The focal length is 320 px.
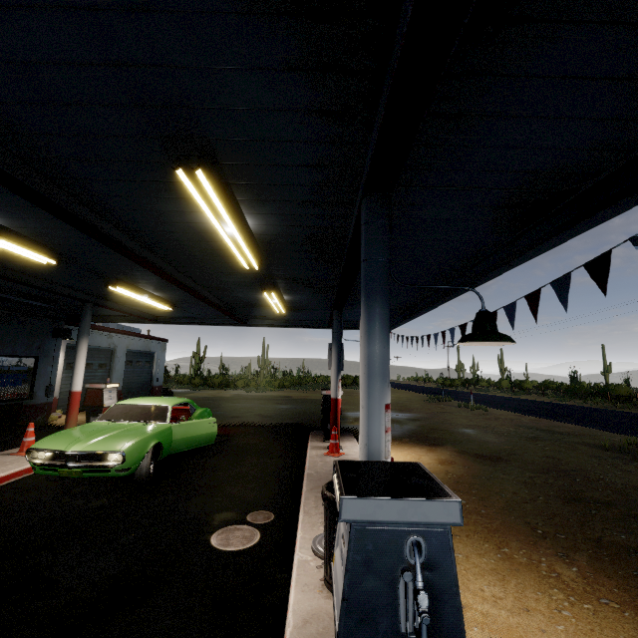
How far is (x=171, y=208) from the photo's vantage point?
397 cm

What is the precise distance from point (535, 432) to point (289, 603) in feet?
41.7

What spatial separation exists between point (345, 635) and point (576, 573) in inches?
154

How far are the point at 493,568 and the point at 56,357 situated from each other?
1562cm

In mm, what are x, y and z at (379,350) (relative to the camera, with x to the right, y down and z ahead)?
(546, 284, 2889)

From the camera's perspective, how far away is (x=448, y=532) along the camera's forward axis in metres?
1.65

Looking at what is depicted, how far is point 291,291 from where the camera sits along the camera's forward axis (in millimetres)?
8125

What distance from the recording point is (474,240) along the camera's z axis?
467 cm

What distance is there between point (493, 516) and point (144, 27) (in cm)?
713

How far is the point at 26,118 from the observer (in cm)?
255

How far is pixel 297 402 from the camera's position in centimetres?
2400

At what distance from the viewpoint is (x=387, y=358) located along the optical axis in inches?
115

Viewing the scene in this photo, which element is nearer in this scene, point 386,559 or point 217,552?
point 386,559

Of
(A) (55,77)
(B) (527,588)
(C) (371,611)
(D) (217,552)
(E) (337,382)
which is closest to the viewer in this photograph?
(C) (371,611)

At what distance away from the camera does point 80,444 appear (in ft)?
19.1

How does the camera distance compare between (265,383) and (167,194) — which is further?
(265,383)

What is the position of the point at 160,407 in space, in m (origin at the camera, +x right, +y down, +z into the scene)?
(-3.90, 2.18, 7.87)

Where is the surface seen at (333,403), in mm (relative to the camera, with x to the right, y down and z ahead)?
(406, 2364, 8953)

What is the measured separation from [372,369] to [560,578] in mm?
3534

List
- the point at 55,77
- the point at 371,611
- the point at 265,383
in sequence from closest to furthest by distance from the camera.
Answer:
the point at 371,611 → the point at 55,77 → the point at 265,383

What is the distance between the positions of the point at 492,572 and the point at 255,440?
7904 millimetres

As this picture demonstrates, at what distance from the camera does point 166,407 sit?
7.90 meters

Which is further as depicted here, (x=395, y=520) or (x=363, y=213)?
(x=363, y=213)
